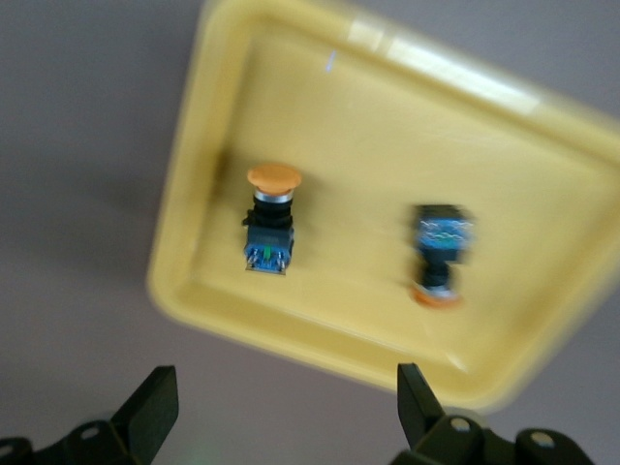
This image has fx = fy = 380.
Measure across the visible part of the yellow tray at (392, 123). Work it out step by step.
Real size ≈ 27.0 cm
Opposite edges: (337, 371), (440, 47)
Size in the image = √((440 - 337)² + (371 - 47)²) = 340 px
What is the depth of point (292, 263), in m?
0.32
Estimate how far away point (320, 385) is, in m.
0.38
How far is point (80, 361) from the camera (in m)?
0.39
